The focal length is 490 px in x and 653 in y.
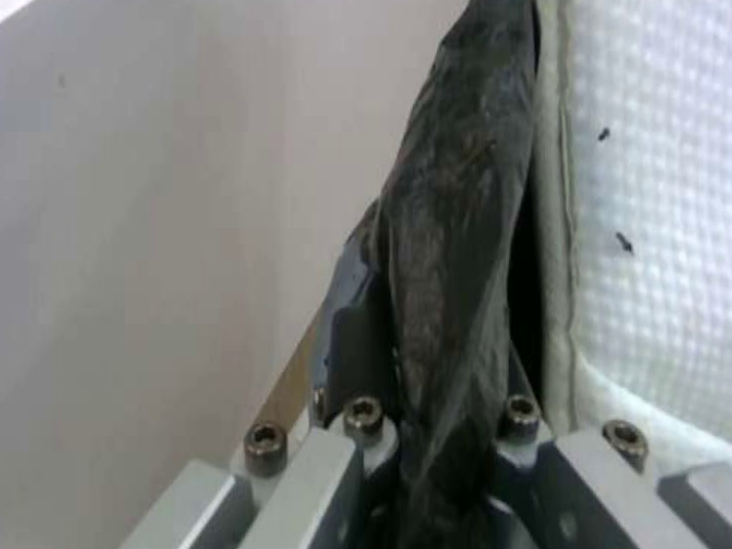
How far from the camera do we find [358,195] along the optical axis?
1.917ft

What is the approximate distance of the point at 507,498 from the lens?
97 millimetres

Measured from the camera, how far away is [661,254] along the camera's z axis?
13.5cm

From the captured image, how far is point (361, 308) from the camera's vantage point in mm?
113

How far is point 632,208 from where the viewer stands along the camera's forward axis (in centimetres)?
13.3

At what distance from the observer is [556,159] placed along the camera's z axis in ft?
0.43

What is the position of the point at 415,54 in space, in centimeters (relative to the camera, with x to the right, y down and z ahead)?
(5.7, -18.9, 57.0)

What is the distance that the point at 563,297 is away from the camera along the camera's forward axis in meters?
0.14

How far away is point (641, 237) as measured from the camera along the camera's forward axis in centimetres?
13.4

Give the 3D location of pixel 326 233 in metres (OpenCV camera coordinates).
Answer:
(-0.042, -0.033, 0.534)

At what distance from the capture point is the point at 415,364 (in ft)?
0.33
